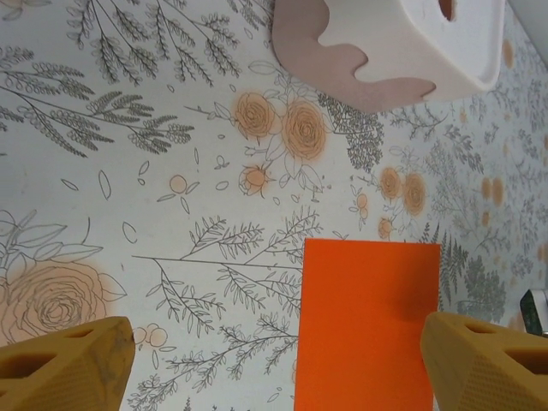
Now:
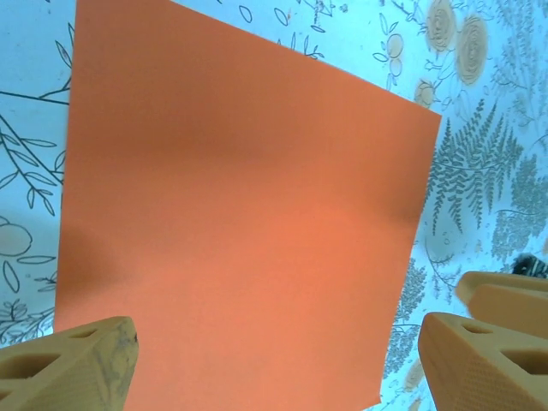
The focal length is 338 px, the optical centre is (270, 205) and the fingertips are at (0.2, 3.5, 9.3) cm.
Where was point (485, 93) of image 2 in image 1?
[429, 218]
